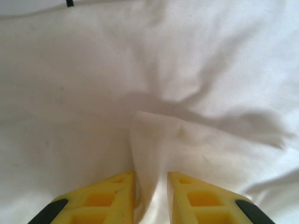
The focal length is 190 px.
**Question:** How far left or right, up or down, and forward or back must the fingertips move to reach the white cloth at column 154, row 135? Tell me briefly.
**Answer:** That's 0.00m to the right, 0.01m up and 0.03m forward.

